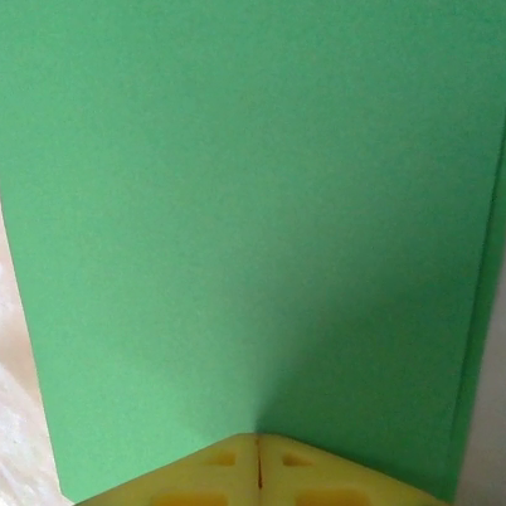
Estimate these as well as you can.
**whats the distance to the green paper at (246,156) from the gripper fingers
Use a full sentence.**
The distance from the fingertips to the green paper at (246,156) is 5.6 cm.

